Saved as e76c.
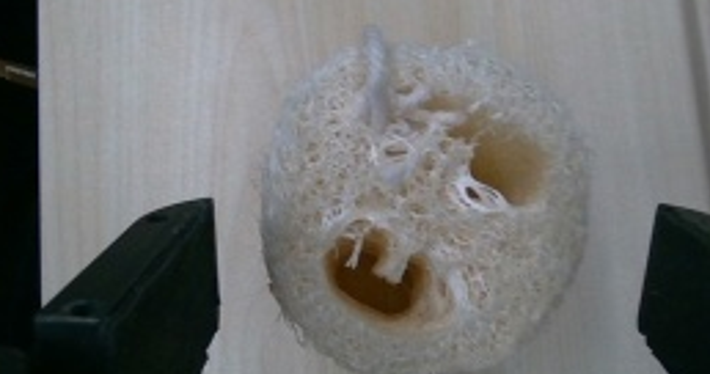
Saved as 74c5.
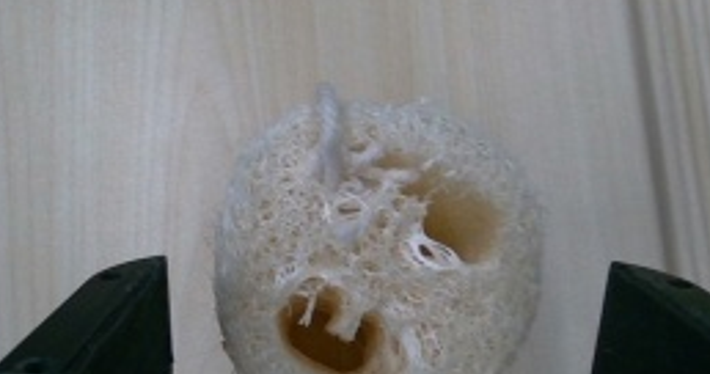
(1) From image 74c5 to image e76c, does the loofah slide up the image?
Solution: Yes
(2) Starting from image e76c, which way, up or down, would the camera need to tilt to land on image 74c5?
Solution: Up
